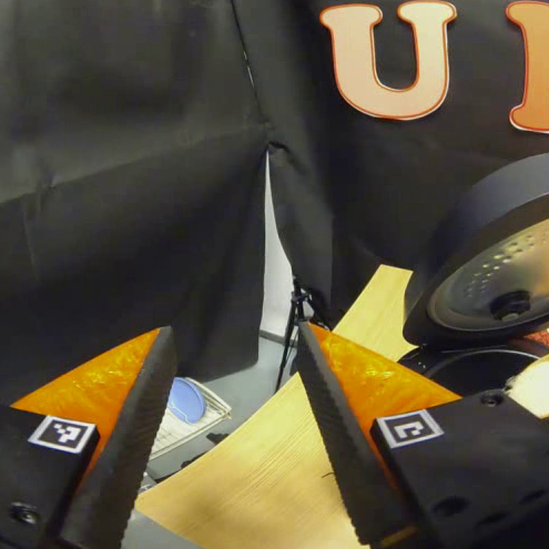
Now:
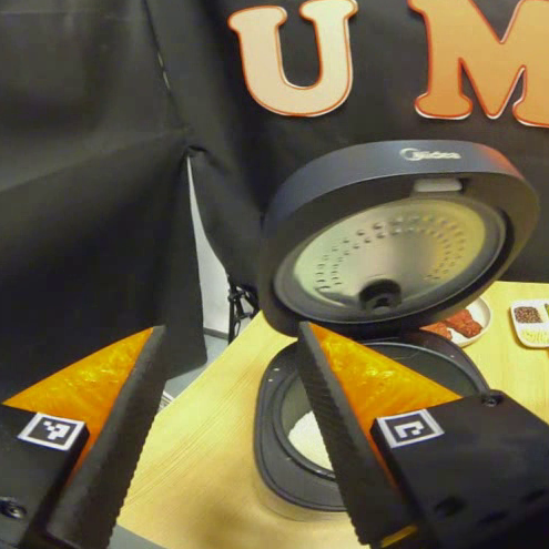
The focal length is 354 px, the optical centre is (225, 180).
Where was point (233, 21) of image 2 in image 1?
[325, 17]
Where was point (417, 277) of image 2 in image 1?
[544, 288]
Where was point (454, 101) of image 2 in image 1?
[546, 115]
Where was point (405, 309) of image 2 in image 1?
[522, 318]
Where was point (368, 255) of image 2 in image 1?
[514, 265]
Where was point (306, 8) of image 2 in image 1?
[404, 9]
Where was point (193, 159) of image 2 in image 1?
[272, 155]
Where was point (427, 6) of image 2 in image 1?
[524, 17]
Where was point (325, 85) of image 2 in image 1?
[420, 90]
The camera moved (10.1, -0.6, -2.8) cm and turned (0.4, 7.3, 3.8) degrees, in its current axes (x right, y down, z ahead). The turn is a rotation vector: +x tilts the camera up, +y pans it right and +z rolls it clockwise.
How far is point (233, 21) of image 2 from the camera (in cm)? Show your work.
In image 1: (325, 17)
Lens distortion: too large to triangulate
Estimated depth ~ 85.4 cm
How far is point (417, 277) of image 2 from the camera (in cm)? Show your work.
In image 1: (544, 288)
Lens distortion: too large to triangulate
Estimated depth ~ 27.8 cm
